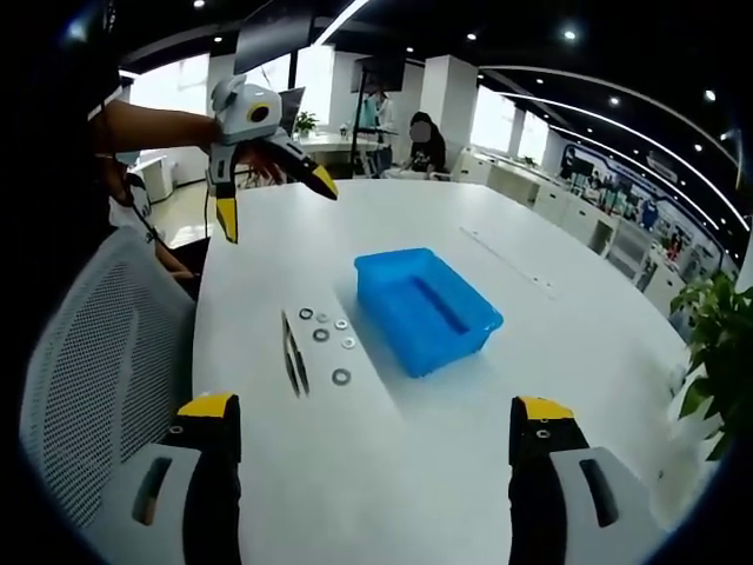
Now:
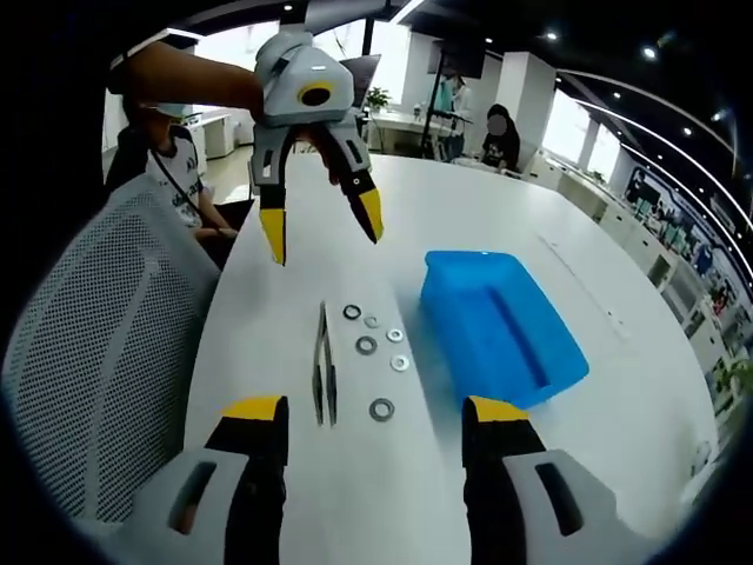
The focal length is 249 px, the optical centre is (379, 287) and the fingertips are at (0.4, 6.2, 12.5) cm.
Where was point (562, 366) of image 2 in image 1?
[480, 324]
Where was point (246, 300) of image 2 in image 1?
[221, 317]
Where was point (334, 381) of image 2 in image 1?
[302, 362]
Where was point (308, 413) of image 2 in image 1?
[287, 388]
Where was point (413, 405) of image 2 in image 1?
[364, 370]
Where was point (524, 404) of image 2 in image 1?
[454, 357]
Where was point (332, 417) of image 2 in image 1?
[305, 387]
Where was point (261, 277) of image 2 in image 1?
[229, 298]
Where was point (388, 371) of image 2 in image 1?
[341, 349]
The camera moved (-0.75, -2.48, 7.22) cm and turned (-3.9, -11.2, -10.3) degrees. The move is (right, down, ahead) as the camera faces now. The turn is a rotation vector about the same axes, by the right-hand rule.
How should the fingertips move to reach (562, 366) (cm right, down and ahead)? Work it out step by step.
Match in image 1: (480, 324)
Lens distortion: too large to triangulate
Depth by eye: about 18.3 cm
Right of the camera: about 17.7 cm
Down from the camera: about 7.6 cm
From the fingertips = (right, down, depth) - fingertips = (17.7, 7.6, 18.3) - (0.4, 6.2, 12.5) = (17.3, 1.4, 5.8) cm
Between the fingers? no
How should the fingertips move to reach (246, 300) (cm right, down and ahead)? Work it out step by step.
Match in image 1: (221, 317)
Lens distortion: too large to triangulate
Depth by eye: about 23.3 cm
Right of the camera: about -13.8 cm
Down from the camera: about 1.4 cm
From the fingertips = (right, down, depth) - fingertips = (-13.8, 1.4, 23.3) - (0.4, 6.2, 12.5) = (-14.2, -4.8, 10.8) cm
Between the fingers? no
